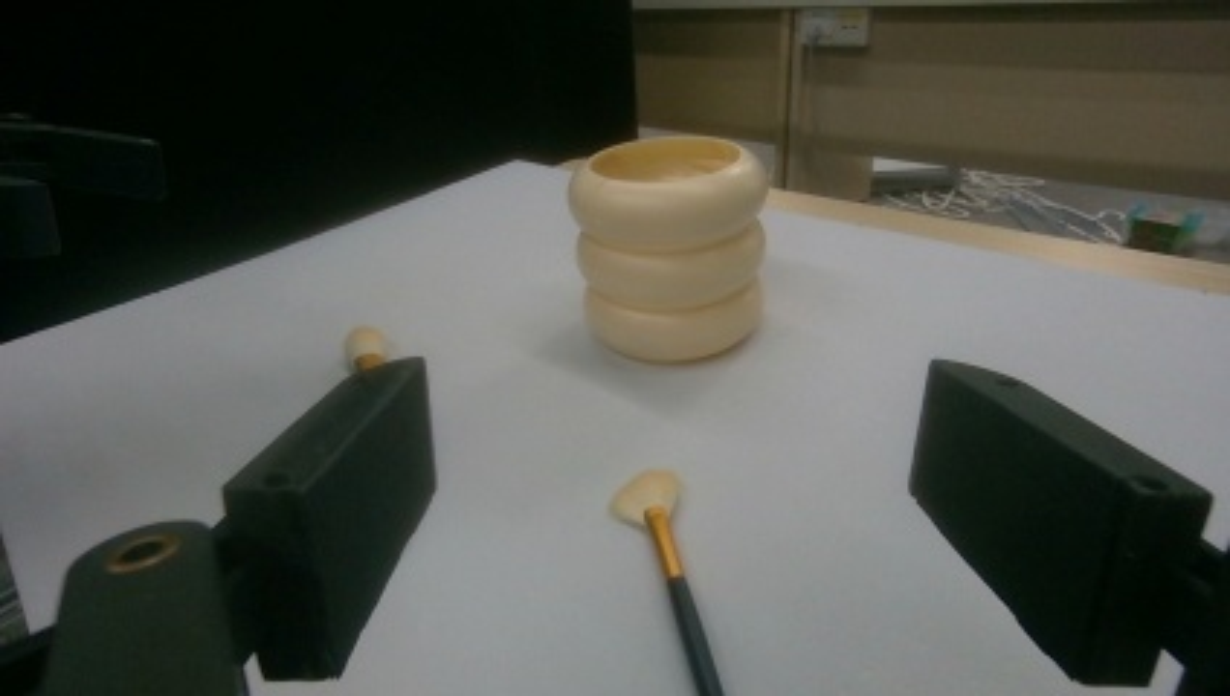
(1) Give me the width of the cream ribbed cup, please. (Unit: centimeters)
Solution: About 9.6 cm, judging by the image.
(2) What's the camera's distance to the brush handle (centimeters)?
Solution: Roughly 19.2 cm from the viewpoint.
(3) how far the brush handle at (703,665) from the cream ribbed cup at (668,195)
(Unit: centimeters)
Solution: Close to 19.2 cm.
